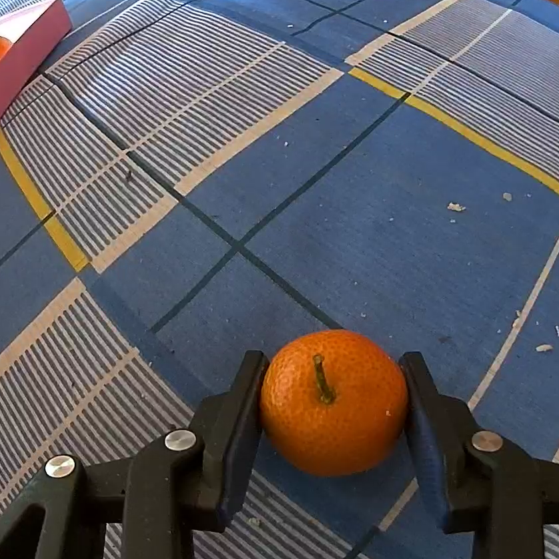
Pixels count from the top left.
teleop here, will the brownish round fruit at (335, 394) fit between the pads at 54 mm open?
yes
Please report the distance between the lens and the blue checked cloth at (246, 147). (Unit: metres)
0.169
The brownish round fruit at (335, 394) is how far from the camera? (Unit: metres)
0.091
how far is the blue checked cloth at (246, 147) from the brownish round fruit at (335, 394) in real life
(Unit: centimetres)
11.6
